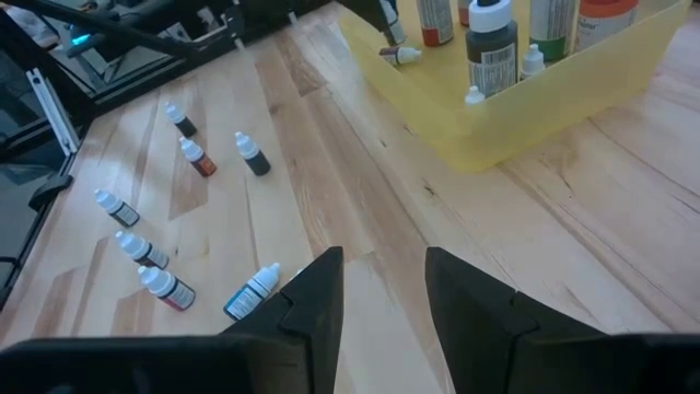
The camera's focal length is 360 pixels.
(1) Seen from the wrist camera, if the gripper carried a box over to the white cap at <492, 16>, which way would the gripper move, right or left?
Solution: right
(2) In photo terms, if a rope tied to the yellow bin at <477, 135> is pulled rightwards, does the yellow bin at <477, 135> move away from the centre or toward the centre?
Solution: away from the centre
